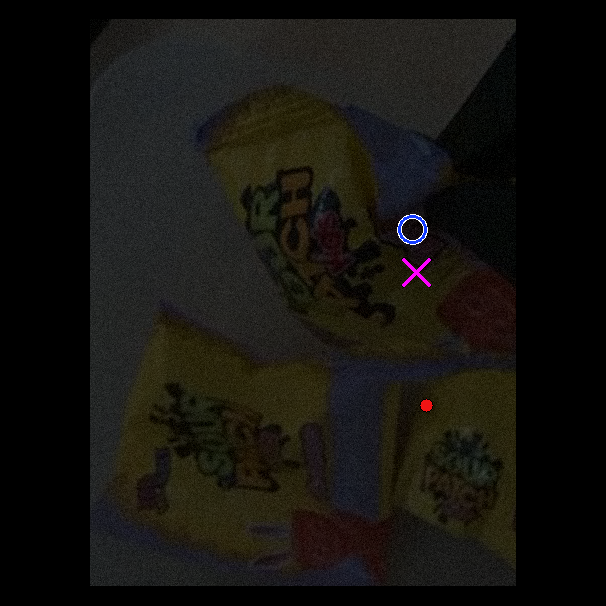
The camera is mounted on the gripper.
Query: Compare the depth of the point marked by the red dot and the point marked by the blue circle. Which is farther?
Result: the point marked by the red dot
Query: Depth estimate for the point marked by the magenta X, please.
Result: 11.5 cm
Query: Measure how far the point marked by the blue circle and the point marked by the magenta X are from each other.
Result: 0.9 cm
